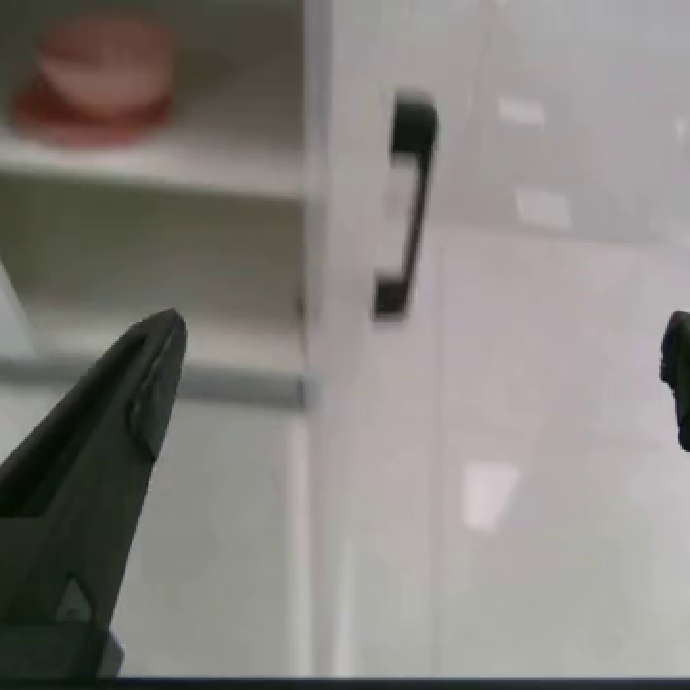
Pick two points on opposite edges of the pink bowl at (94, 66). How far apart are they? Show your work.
Actual span: about 13.2 cm
Edge pixels: (39, 66), (173, 66)
Apparent span = 173 - 39 = 134 px
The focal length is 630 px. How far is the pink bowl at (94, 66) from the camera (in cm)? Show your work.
Depth = focal length * actual span / apparent span = 630 * 13.2 / 134 = 62.1 cm
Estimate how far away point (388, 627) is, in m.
0.74
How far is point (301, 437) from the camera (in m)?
0.89
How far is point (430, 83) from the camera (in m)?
1.10
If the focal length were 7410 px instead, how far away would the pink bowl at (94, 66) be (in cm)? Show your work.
Depth = focal length * actual span / apparent span = 7410 * 13.2 / 134 = 729.9 cm
